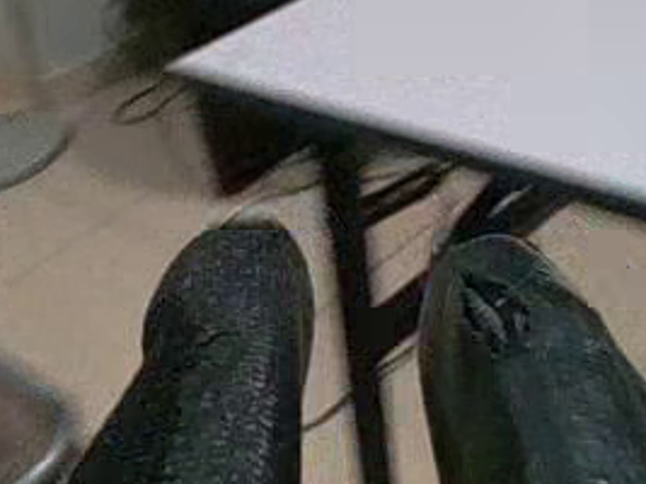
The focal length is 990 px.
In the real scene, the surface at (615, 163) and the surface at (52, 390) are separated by 50 centimetres, point to point.
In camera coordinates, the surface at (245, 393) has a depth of 7 centimetres.
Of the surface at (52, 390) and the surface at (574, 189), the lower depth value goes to the surface at (574, 189).
